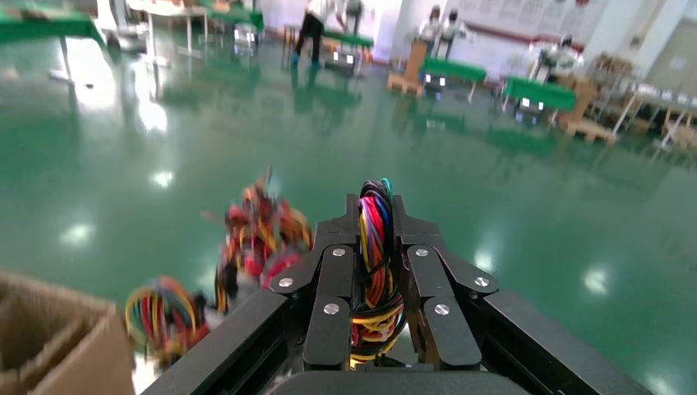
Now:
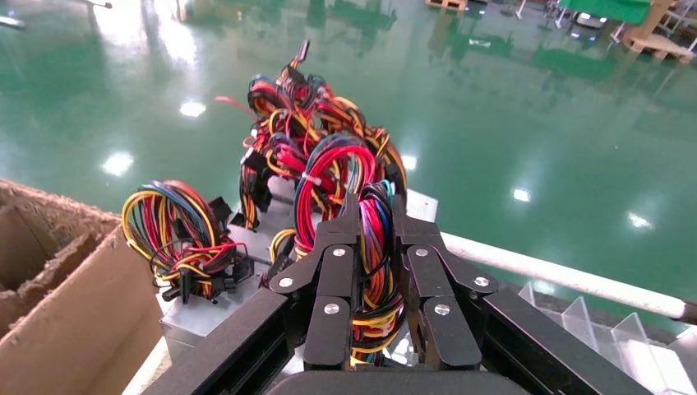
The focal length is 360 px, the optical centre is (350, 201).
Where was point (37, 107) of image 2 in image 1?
[6, 182]
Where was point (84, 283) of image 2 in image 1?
[79, 367]
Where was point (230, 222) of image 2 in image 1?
[206, 310]
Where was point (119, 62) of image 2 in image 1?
[95, 141]
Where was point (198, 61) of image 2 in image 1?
[172, 138]
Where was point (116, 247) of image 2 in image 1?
[107, 334]
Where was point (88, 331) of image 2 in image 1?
out of view
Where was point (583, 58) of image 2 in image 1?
[528, 138]
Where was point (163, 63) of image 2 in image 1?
[139, 140]
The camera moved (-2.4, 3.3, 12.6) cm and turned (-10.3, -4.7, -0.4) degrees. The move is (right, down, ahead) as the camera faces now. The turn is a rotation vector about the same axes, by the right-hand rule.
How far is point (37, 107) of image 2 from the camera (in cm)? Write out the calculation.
Match in image 1: (6, 182)
Lens distortion: small
With the camera's turn undone = (6, 182) rotated by (10.3, 4.7, 0.4) degrees = (51, 117)
Parallax in x = 51 - 37 = 14 px
Pixels from centre = 51 - 350 = -299 px
Depth = (focal length · move right - pixels from centre · move ahead) / parallax = (360 · (-2.4) - (-299) · 12.6) / 14 = (-864 - (-3767.4)) / 14 = 2903.4 / 14 = 207.4 cm
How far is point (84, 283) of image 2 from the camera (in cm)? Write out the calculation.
Match in image 1: (79, 367)
Lens distortion: small
With the camera's turn undone = (79, 367) rotated by (10.3, 4.7, 0.4) degrees = (136, 286)
Parallax in x = 136 - 84 = 52 px
Pixels from centre = 136 - 350 = -214 px
Depth = (focal length · move right - pixels from centre · move ahead) / parallax = (360 · (-2.4) - (-214) · 12.6) / 52 = (-864 - (-2696.4)) / 52 = 1832.4 / 52 = 35.2 cm
